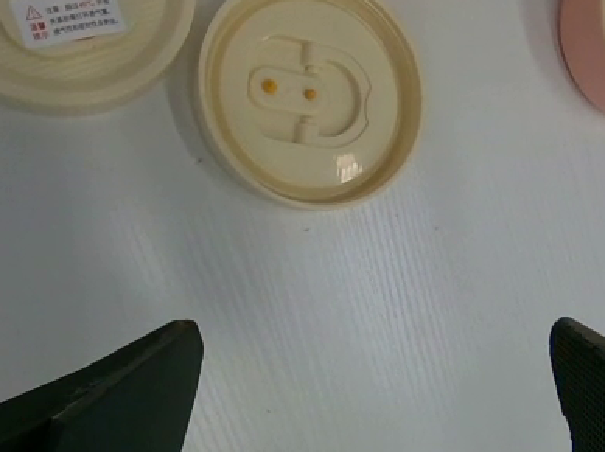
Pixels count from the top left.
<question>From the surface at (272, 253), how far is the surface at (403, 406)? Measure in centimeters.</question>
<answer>11.2 cm.</answer>
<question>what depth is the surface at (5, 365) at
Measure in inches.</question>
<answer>10.4 in.</answer>
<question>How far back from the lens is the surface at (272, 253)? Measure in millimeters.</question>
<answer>304 mm.</answer>
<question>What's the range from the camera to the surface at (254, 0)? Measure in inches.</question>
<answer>11.5 in.</answer>
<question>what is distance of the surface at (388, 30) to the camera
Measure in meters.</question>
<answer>0.316 m.</answer>
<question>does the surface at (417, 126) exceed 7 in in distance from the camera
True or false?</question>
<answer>True.</answer>
